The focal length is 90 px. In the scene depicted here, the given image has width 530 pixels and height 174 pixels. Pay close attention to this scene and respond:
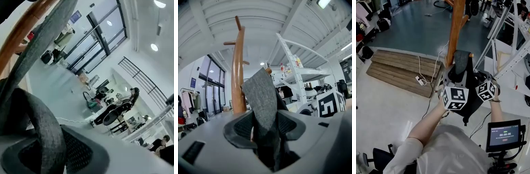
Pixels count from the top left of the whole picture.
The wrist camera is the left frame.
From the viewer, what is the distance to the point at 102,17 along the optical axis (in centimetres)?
347.8

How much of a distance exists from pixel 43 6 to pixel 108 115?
91.41 inches

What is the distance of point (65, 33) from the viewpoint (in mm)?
2685

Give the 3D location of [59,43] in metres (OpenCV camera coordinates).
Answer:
(-0.905, -1.572, 2.805)

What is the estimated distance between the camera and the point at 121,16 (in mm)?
3927

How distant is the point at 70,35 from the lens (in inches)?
108.12

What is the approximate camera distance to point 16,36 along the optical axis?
0.377 ft

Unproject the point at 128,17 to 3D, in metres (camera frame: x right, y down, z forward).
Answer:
(2.352, -3.401, 3.716)

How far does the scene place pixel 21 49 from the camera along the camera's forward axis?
0.153m

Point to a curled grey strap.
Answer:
(46, 130)

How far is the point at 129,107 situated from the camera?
2071mm

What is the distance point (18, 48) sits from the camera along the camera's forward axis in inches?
5.58
